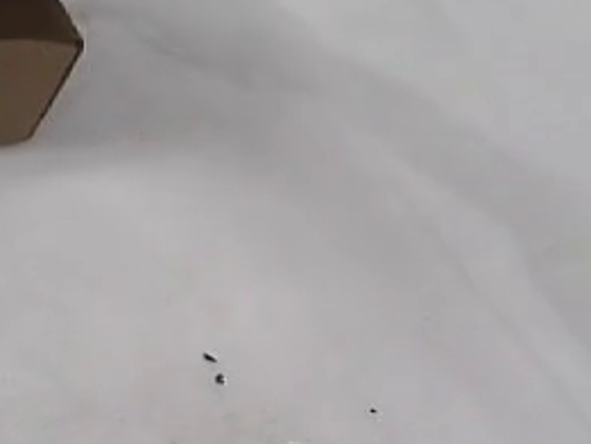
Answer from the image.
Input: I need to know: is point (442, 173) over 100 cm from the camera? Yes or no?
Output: No.
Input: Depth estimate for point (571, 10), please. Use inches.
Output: 31
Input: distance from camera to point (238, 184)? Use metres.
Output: 0.46
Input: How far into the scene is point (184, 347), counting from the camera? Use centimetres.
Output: 39
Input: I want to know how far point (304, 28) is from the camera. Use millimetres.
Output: 575
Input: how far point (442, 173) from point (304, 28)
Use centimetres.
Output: 10
